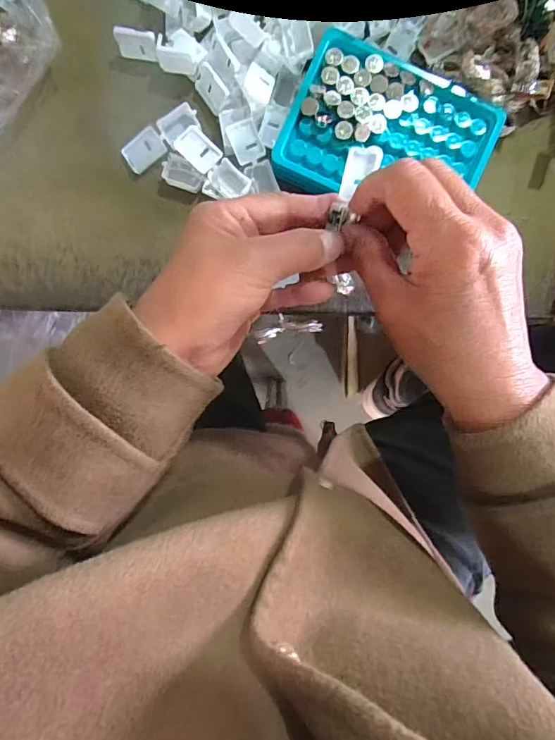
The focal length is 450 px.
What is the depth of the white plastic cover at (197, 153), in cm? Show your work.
Edge pixels: (181, 133), (214, 166)
True span ≈ 3.1 cm
Span in pixels = √((214 - 181)² + (166 - 133)²) = 47 px
Depth = focal length × true span / span in pixels = 450 × 3.1 / 47 = 29.7 cm
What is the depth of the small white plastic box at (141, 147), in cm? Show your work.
Edge pixels: (126, 165), (161, 137)
True span ≈ 3.0 cm
Span in pixels = √((161 - 126)² + (165 - 137)²) = 45 px
Depth = focal length × true span / span in pixels = 450 × 3.0 / 45 = 30.0 cm
